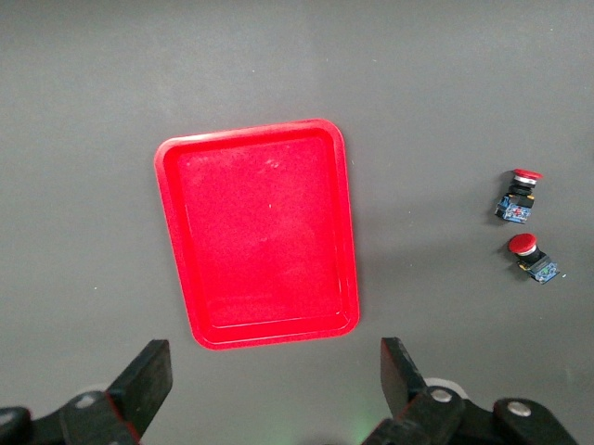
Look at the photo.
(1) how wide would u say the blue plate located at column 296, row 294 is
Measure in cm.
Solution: No blue plate in view, so I can't say.
(2) Locate any red buttons with one point.
Solution: column 520, row 197
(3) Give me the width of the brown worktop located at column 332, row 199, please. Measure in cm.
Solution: The camera can't see the brown worktop from here.
